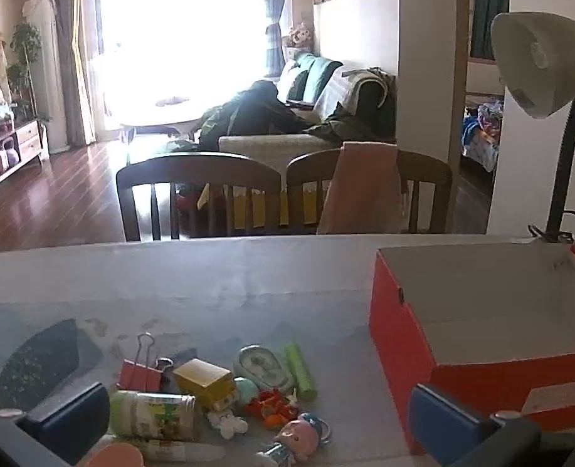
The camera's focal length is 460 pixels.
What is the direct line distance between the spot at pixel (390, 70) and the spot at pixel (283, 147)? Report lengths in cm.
approximately 69 cm
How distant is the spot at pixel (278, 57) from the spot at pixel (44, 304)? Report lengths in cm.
approximately 451 cm
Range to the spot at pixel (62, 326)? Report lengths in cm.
approximately 55 cm
